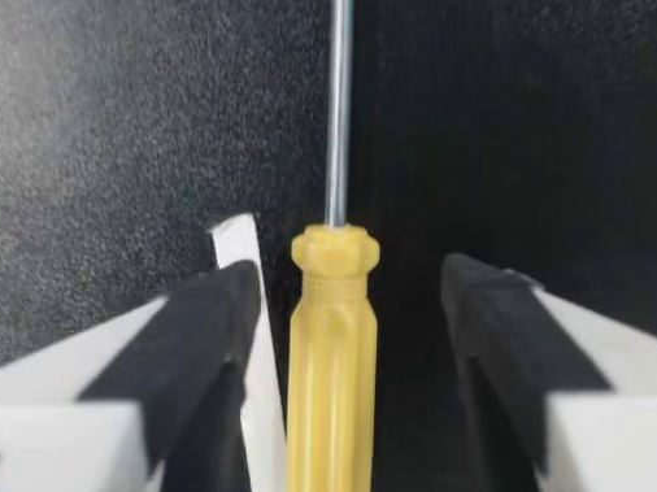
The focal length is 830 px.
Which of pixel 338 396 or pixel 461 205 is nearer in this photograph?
pixel 338 396

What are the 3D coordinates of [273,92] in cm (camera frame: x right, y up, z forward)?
(-1.2, 3.2, 17.5)

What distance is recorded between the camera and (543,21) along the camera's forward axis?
6.70 inches

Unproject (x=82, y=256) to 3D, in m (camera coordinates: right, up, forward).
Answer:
(-0.054, -0.002, 0.183)

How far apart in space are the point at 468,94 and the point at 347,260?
0.160ft

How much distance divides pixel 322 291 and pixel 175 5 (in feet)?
0.23

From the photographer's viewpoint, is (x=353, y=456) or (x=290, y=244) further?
(x=290, y=244)

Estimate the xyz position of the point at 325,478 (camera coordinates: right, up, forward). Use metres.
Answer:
(-0.001, -0.043, 0.151)

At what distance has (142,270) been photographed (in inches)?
7.22

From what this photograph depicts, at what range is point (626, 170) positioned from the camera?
6.86 inches

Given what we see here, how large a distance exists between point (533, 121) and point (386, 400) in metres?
0.07

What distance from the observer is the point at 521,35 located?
17.1 centimetres

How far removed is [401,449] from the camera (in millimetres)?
186

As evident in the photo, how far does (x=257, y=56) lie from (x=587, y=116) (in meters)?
0.07

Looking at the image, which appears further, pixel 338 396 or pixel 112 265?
pixel 112 265

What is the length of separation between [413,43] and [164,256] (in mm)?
70

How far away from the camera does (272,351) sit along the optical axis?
7.20 inches

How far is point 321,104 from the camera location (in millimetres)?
174

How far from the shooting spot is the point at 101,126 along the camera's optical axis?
179 mm

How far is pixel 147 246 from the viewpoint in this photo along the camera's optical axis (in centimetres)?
18.2

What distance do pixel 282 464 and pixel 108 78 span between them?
9.3cm
